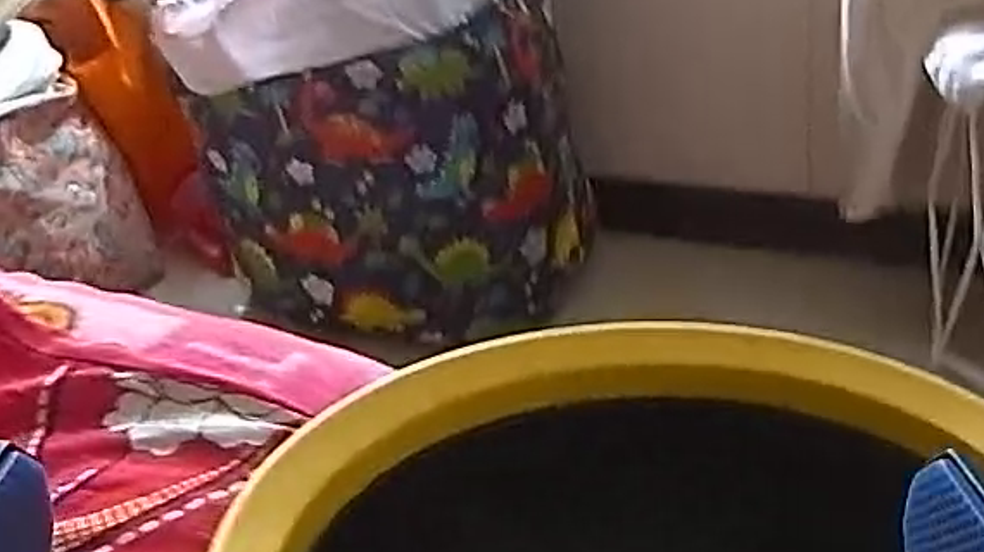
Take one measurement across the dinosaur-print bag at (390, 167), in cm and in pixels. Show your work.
Actual size ≈ 49.0 cm
Opposite edges: (220, 209), (567, 124)
Apparent size = sqrt((567 - 220)^2 + (209 - 124)^2) = 357 px
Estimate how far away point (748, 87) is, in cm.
151.4
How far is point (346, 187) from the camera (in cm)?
131.7
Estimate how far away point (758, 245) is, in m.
1.593
